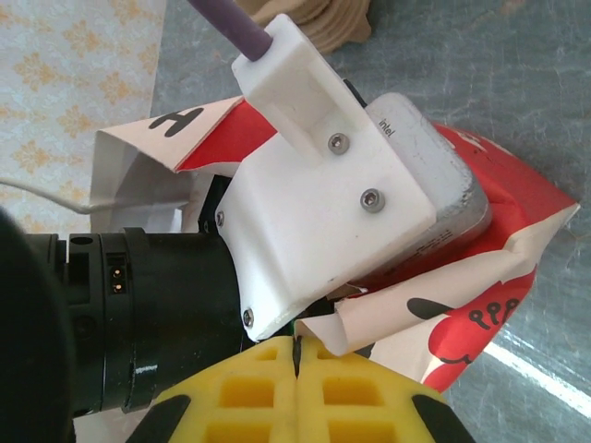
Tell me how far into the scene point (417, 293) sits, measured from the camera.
0.087 metres

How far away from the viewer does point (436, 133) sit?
0.088 metres

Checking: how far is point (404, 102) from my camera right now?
0.093 metres

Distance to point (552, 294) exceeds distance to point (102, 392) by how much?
0.161 metres

